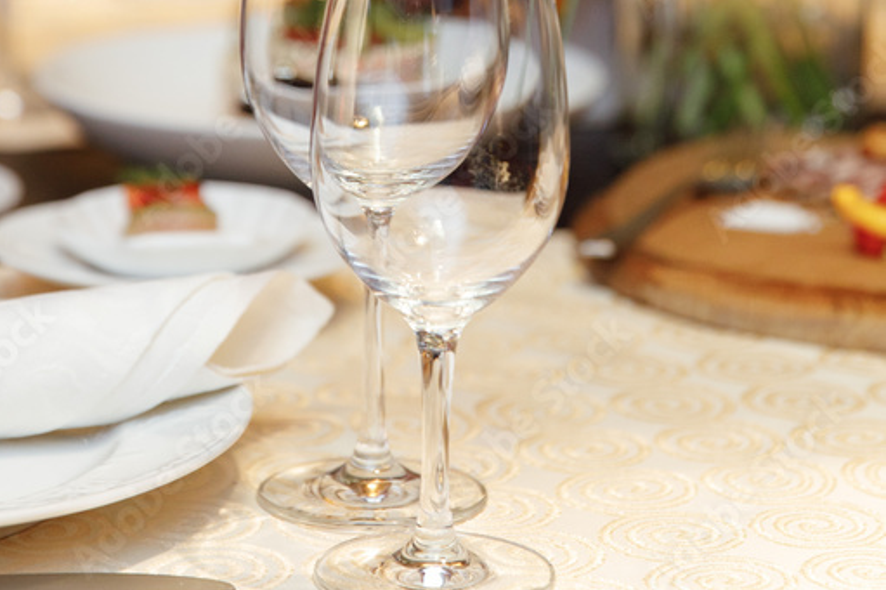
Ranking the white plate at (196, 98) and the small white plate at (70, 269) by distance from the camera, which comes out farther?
the white plate
